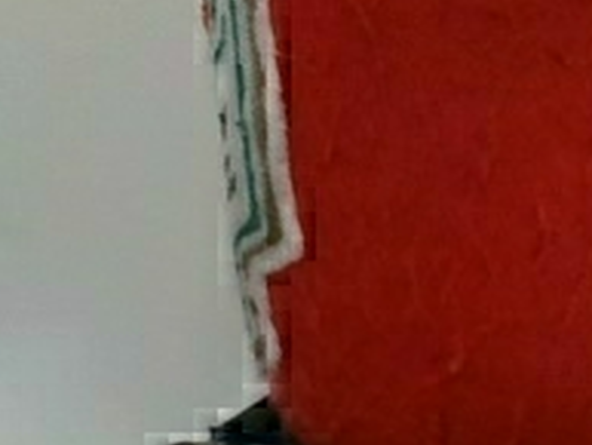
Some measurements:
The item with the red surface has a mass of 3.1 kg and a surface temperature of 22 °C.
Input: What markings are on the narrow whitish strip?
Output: Teal and brown lines with small dark marks
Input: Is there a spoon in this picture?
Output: No, there is no spoon in view.
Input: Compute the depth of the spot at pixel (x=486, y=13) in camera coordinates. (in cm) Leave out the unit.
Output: 12.4
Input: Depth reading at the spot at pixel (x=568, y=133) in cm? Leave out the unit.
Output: 12.2
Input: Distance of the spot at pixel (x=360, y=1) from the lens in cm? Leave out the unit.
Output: 12.4
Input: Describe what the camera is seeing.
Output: This is a blurry close-up with a plain pale grey area on the left and a large red surface filling the right. Between them runs a narrow whitish strip with coloured lines, and there is something dark at the bottom.
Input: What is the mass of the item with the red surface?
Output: 3.1 kg
